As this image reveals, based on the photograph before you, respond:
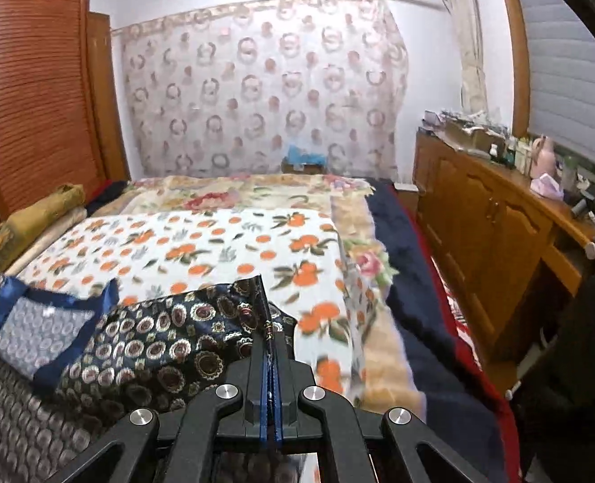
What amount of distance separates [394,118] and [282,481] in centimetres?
221.7

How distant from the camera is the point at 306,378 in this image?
8.4 centimetres

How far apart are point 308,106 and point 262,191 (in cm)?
101.7

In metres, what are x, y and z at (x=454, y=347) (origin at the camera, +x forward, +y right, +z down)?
(0.471, 0.331, 0.207)

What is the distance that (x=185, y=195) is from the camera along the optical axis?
1.329m

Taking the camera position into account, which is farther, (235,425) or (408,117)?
(408,117)

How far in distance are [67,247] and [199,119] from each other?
6.263ft

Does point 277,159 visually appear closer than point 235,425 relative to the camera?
No

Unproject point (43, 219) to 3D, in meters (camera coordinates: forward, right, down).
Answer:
(0.368, -0.496, -0.059)

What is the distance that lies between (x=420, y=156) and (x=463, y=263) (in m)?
0.983

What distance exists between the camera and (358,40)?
1607 millimetres

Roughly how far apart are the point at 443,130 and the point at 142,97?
91.51 inches

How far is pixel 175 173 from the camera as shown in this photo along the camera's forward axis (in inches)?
86.65

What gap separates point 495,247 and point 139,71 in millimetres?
2730

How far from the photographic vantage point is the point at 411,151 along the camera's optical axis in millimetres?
2025

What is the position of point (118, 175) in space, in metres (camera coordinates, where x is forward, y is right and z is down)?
(1.980, -1.535, -0.620)

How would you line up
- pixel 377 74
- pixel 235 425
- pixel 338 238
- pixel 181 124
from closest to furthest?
pixel 235 425
pixel 338 238
pixel 377 74
pixel 181 124

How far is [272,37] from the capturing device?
1.636 m

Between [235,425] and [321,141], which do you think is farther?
[321,141]

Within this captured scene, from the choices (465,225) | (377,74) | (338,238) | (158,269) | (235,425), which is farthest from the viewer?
(377,74)

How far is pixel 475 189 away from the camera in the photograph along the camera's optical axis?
47.07 inches

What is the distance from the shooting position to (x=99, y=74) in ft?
4.629

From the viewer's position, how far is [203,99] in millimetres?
1884
